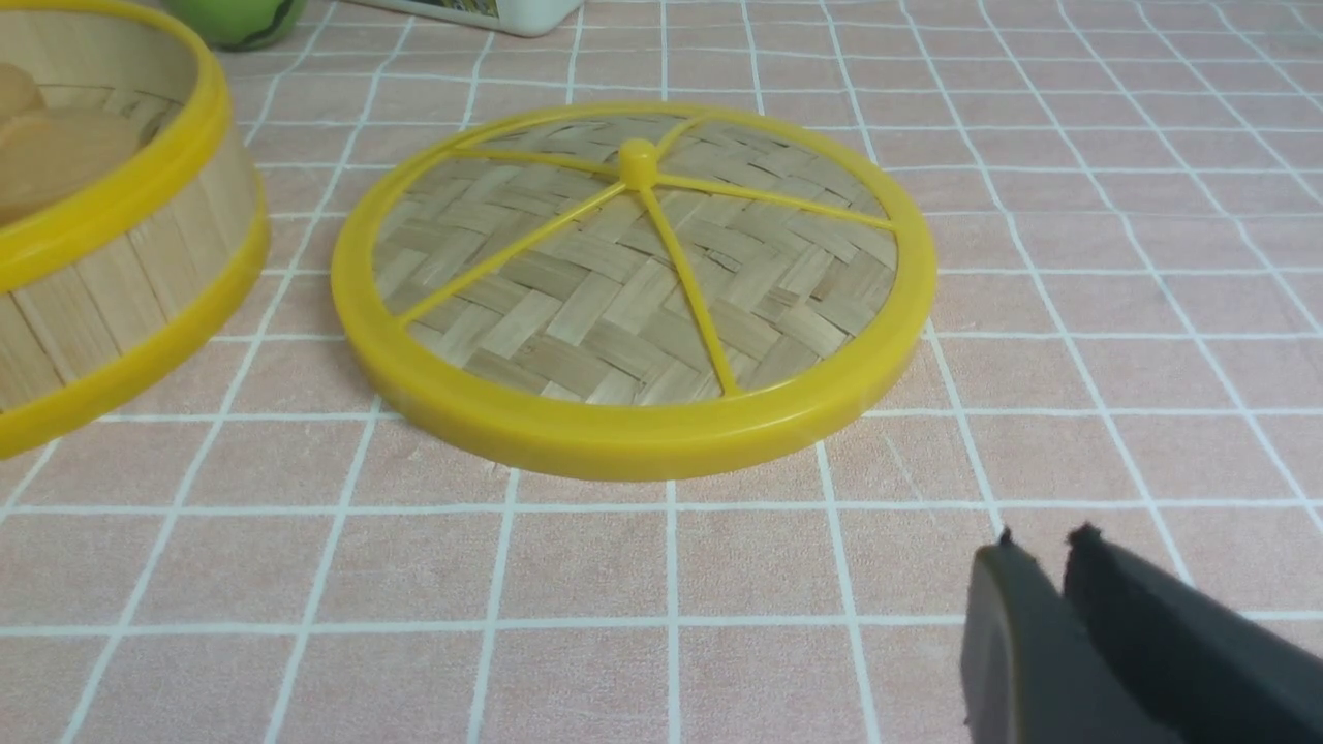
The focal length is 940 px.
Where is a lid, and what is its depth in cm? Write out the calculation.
Pixel: (636, 313)
Endpoints: (335, 291), (931, 291)
Size in pixels = 931 - 335 = 596 px
Physical size ~ 20.8 cm
Depth = focal length * physical size / size in pixels = 940 * 20.8 / 596 = 32.8 cm
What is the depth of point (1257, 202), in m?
0.40
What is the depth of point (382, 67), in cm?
49.9
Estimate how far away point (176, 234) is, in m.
0.31
